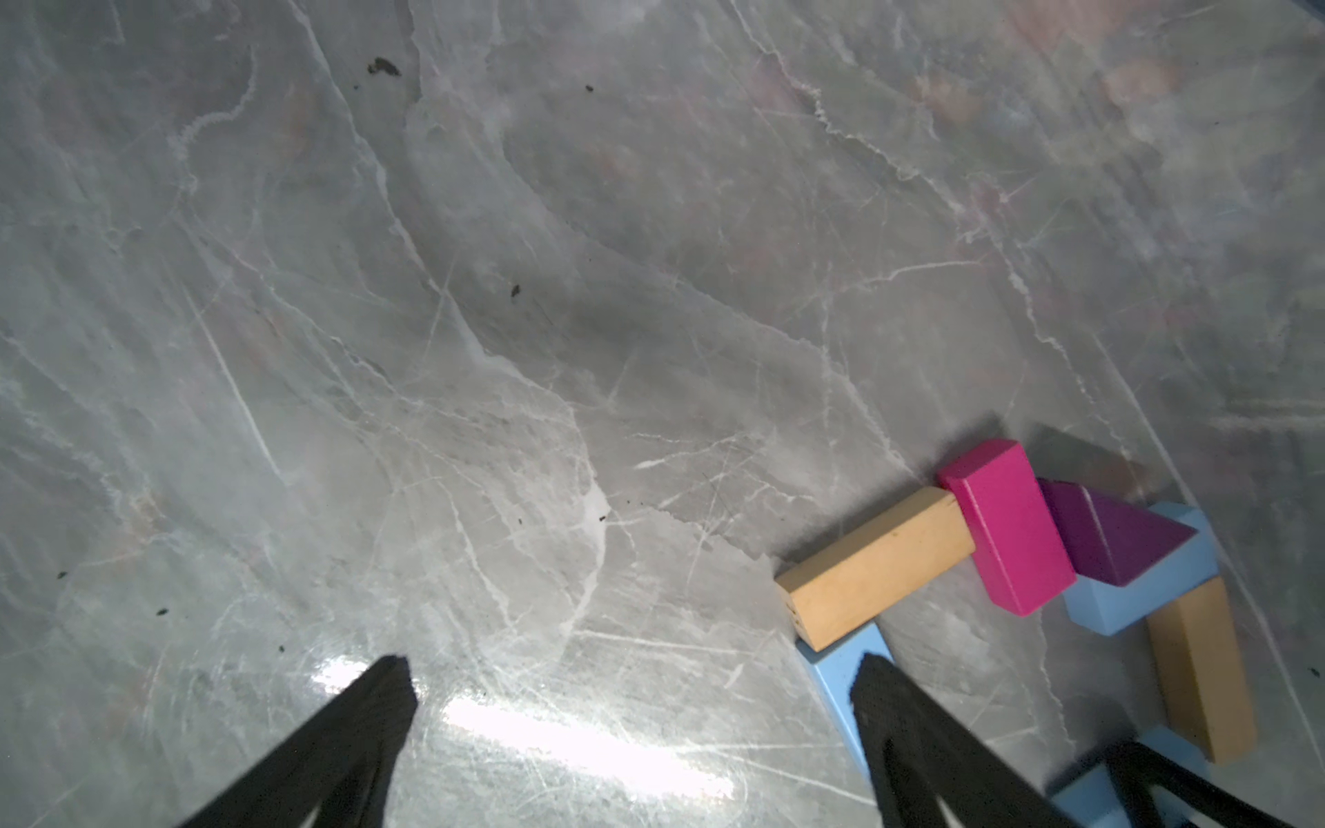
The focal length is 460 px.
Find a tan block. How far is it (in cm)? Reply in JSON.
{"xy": [871, 567], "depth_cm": 17.5}
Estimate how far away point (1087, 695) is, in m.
0.207
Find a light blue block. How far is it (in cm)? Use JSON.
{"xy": [1106, 608], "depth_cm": 19.0}
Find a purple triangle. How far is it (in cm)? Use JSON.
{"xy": [1120, 539], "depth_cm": 17.3}
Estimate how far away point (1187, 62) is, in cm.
20.9
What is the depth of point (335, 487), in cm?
16.0
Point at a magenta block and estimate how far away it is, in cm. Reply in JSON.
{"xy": [1023, 564], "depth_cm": 18.4}
